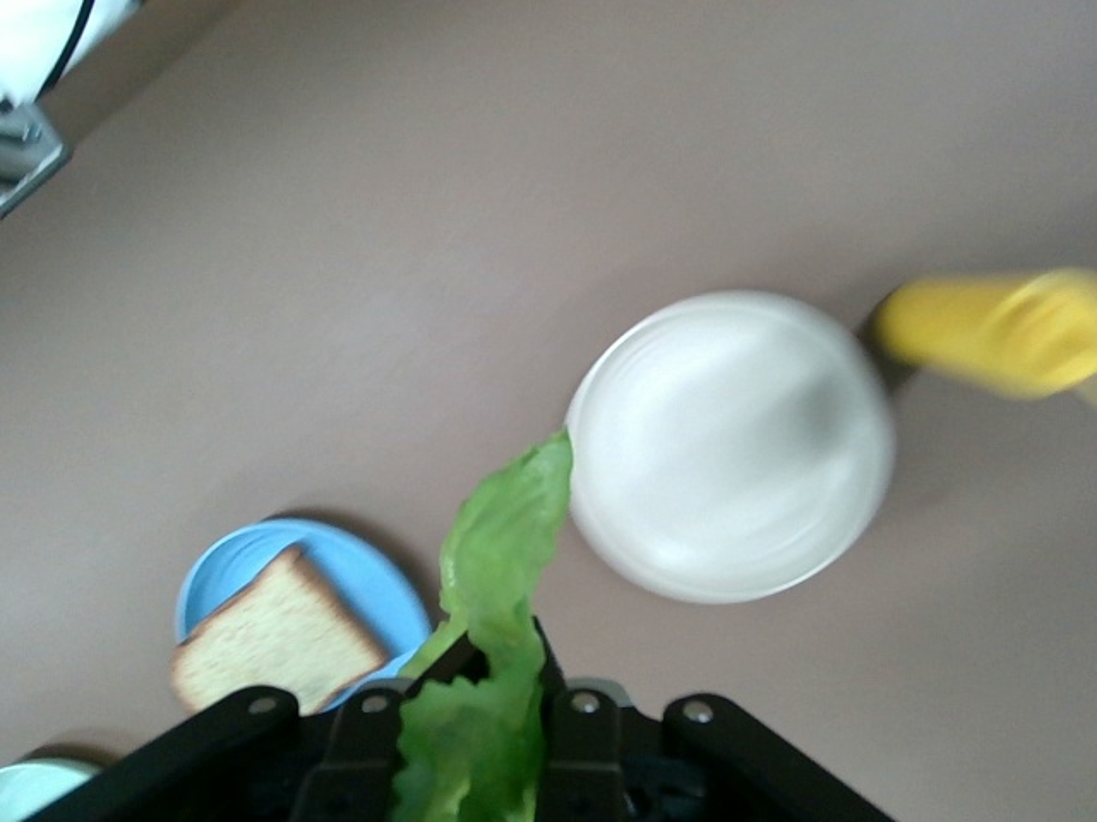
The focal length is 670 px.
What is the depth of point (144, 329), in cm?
48.0
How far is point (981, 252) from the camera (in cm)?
39.9
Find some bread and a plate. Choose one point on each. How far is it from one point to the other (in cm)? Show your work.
Bread: at (287, 634), depth ≈ 47.6 cm
Plate: at (732, 437), depth ≈ 43.9 cm
Offset in the image plane ≈ 34.2 cm
Depth offset = 47.6 - 43.9 = 3.7 cm
Straight-line distance = √(offset in the image plane² + depth offset²) = √(34.2² + 3.7²) = 34.4 cm
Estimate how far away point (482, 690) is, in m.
0.12
